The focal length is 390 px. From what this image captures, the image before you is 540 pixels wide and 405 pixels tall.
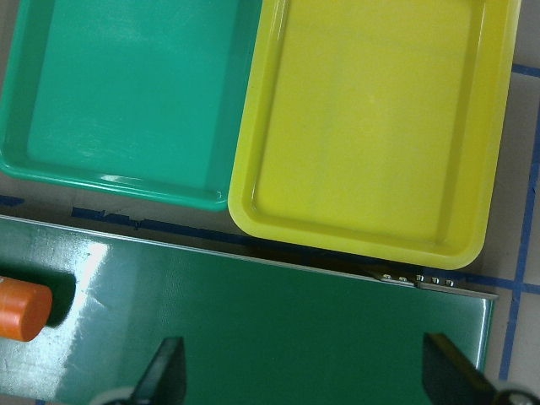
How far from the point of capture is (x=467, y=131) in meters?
0.418

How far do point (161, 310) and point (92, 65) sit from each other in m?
0.264

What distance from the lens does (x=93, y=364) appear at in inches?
13.33

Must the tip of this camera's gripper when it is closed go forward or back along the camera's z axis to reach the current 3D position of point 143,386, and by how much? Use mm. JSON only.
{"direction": "back", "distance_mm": 48}

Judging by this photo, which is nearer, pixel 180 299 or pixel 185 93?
pixel 180 299

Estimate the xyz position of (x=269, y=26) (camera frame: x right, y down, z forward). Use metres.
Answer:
(-0.002, -0.176, 0.392)

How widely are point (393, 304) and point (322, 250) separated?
0.094 meters

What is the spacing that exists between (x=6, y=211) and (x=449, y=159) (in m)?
0.469

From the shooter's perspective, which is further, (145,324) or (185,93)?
(185,93)

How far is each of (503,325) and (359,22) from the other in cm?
36.1

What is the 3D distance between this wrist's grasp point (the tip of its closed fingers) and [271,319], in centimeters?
19.0

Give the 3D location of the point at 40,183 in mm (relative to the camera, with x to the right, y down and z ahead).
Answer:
(-240, -20, 407)

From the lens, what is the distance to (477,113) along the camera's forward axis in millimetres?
412

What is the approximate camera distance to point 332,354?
34.6cm

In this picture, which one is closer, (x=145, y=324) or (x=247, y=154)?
(x=145, y=324)

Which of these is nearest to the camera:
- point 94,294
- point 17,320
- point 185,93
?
point 17,320

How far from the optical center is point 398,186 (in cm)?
41.9

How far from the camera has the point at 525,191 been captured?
426 millimetres

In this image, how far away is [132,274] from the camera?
341mm

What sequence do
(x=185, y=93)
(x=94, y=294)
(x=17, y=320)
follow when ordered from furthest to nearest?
(x=185, y=93)
(x=94, y=294)
(x=17, y=320)

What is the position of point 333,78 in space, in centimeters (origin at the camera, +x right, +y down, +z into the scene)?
(6.6, -13.3, 41.8)

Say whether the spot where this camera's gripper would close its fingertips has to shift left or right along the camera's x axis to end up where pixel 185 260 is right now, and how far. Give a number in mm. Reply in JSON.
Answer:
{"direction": "left", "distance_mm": 87}

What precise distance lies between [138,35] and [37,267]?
25.2cm

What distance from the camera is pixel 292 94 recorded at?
1.365ft

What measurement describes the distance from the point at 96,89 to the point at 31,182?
118 millimetres

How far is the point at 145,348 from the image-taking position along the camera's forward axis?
34.0 centimetres

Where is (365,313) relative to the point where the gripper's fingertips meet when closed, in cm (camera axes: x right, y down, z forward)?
(7.1, 4.1, 18.8)
